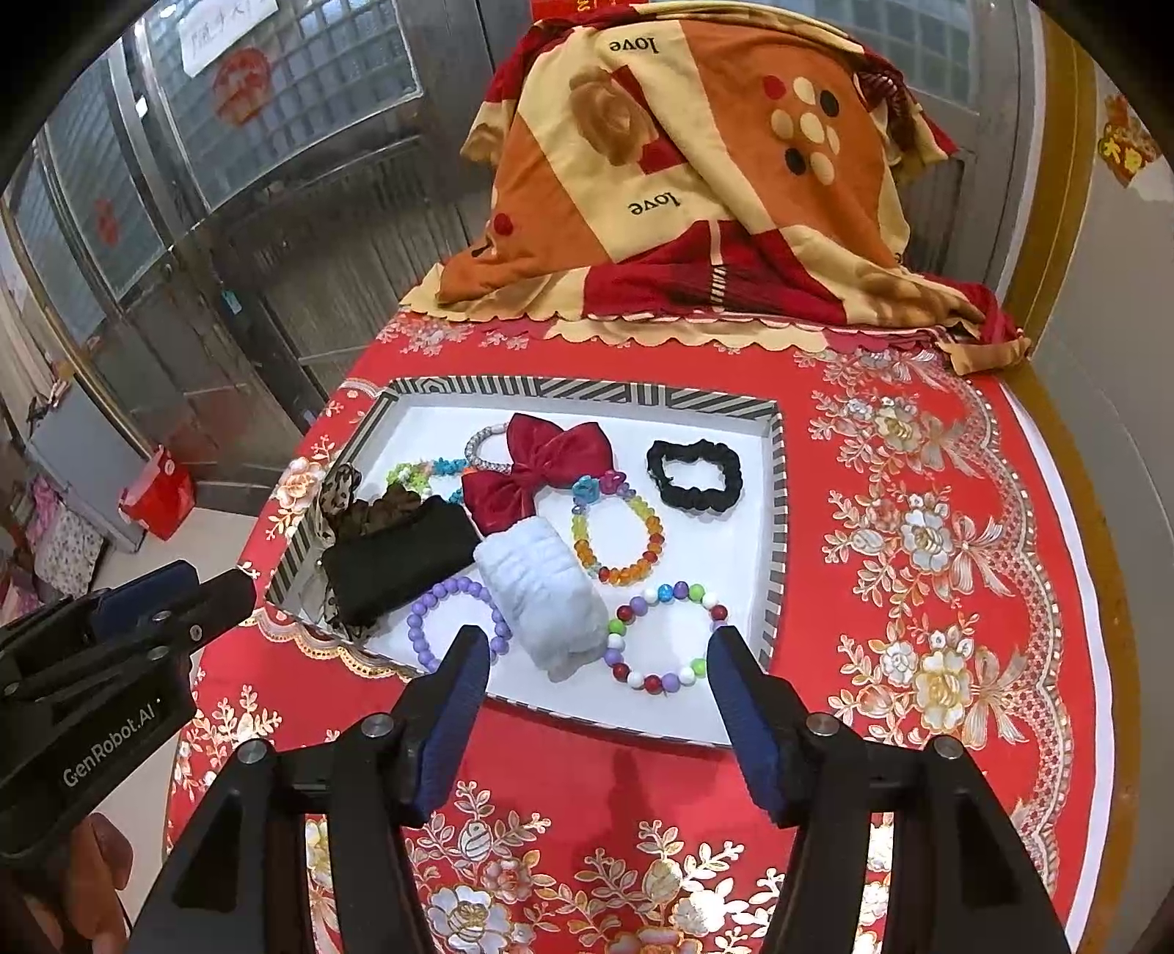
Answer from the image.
Question: Of the two sideways gaps around the red floral cloth seen at (x=931, y=610), is the gap to the left border the larger one?
A. no
B. yes
Answer: B

Question: Suppose a camera move to centre the red floral cloth seen at (x=931, y=610) is too small. Which side of centre will the red floral cloth seen at (x=931, y=610) still be on, left or right?
A. right
B. left
Answer: A

